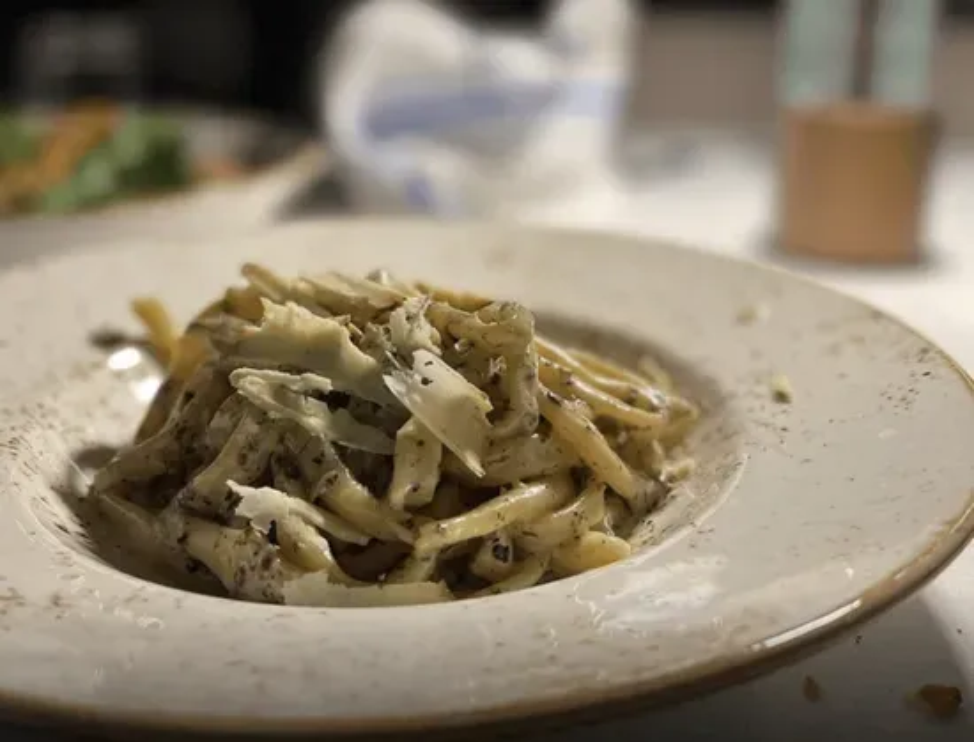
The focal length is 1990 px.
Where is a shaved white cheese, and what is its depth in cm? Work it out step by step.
Pixel: (360, 595)
Edge pixels: (284, 592), (452, 595)
Size in the image = sqrt((452 - 284)^2 + (595 - 592)^2) = 168 px
Physical size: about 3.0 cm
Depth = focal length * physical size / size in the image = 1990 * 3.0 / 168 = 35.5 cm
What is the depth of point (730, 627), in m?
0.31
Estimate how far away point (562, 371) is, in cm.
41.6
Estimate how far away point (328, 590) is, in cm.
35.5
